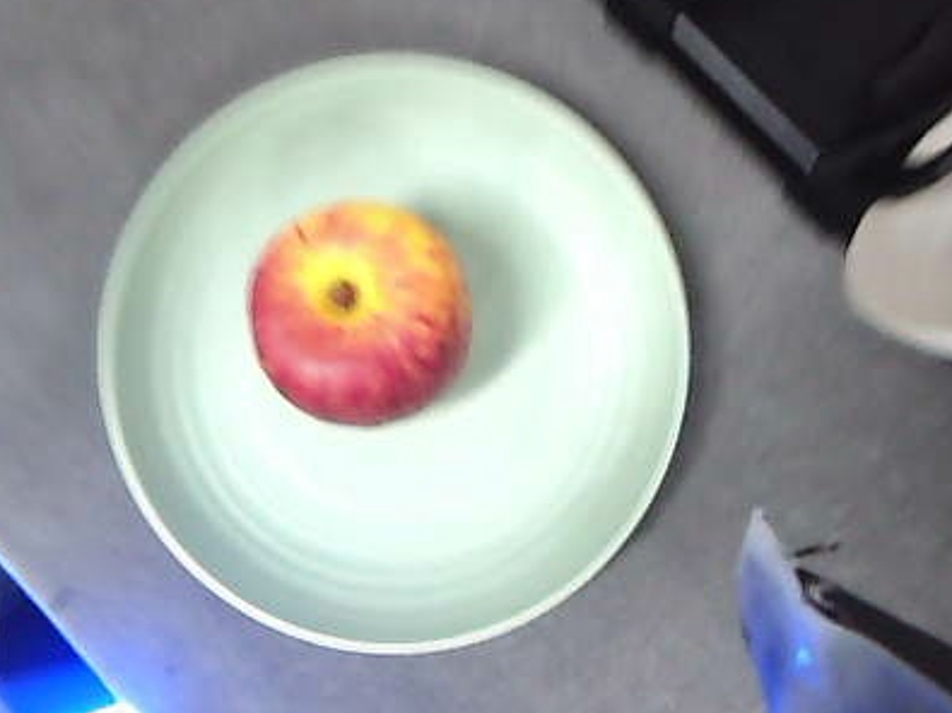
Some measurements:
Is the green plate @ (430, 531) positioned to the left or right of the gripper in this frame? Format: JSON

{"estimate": "right"}

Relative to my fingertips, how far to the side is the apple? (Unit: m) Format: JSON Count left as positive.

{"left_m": 0.004}

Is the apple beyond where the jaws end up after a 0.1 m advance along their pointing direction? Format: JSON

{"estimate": true}

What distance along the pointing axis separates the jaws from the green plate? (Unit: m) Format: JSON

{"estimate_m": 0.215}

